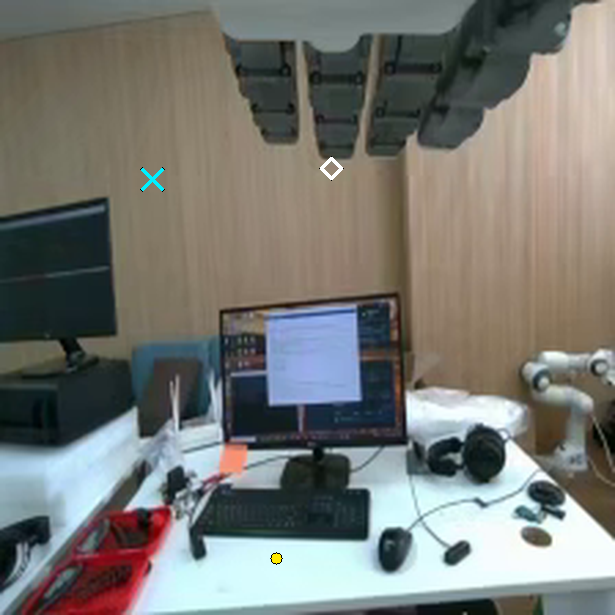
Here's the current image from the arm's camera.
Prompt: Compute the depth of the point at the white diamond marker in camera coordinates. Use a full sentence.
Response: The scene depth at the point at the white diamond marker is 257 centimeters.

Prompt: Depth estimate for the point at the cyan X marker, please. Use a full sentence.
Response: From the viewpoint of this photo, the point at the cyan X marker is 259 centimeters away.

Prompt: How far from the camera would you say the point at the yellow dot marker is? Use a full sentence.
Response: The point at the yellow dot marker lies at roughly 83 centimeters from the camera.

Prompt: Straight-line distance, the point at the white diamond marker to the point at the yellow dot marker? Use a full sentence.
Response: The vector from the point at the white diamond marker to the point at the yellow dot marker has a length of 208 centimeters.

